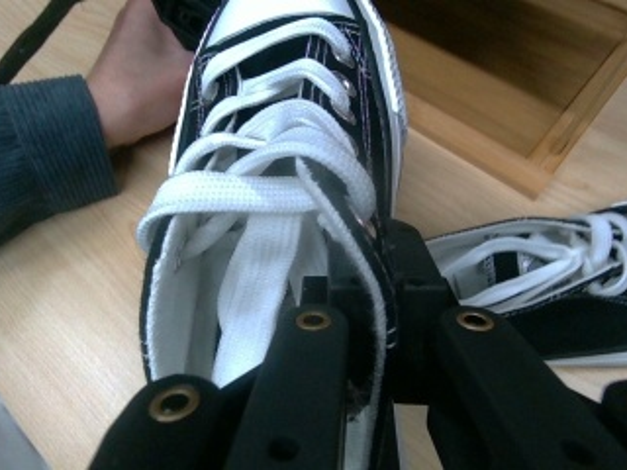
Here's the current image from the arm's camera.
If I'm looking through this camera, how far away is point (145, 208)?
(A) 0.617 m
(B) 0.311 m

B

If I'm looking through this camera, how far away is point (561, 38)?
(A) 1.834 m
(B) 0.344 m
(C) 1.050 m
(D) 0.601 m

B

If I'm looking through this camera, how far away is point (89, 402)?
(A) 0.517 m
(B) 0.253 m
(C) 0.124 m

B

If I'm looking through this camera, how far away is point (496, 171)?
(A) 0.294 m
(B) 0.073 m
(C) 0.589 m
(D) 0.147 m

A

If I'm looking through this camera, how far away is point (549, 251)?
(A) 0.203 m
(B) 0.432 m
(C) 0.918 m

A

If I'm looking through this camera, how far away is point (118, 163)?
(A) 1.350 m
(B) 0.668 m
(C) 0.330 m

C

